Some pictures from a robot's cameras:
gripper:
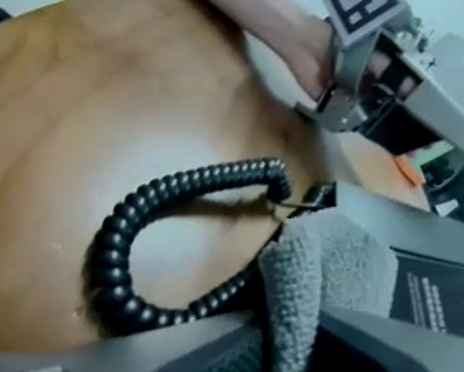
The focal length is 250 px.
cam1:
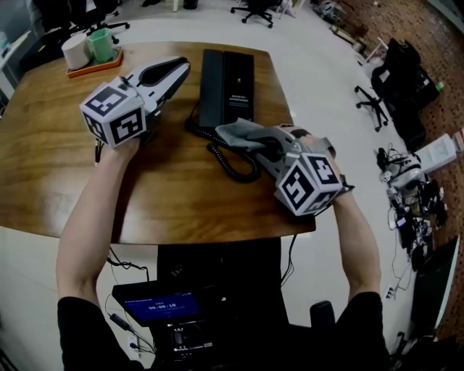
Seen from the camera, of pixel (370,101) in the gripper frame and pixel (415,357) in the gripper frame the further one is pixel (370,101) in the gripper frame.
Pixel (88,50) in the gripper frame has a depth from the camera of thirteen centimetres.
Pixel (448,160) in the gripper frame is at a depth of one hundred eighty-one centimetres.
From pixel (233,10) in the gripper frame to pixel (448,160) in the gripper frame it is two hundred sixty-one centimetres.
